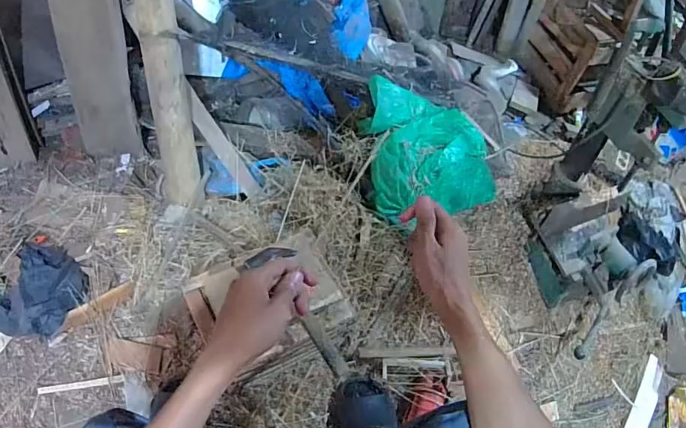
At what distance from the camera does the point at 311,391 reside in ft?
2.794

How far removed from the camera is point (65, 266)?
894 mm

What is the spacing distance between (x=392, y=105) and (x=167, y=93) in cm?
50.7

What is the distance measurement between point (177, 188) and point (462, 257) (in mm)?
718

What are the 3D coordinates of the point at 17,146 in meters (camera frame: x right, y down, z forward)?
(-0.883, -0.172, 1.026)

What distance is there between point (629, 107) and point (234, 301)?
79.1cm

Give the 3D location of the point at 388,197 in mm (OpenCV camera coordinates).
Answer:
(100, -35, 1014)

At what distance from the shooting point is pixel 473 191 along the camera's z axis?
1082mm

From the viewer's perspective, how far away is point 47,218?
38.49 inches

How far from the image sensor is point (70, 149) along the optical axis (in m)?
1.135

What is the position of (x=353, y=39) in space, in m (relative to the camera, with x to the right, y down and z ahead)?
(0.038, -0.493, 1.251)

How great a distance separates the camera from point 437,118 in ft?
3.523

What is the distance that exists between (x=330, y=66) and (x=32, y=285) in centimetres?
86.3

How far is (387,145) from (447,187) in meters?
0.173

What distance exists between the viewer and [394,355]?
88.6cm

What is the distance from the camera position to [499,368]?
39.6 centimetres

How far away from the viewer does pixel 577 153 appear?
0.964 m
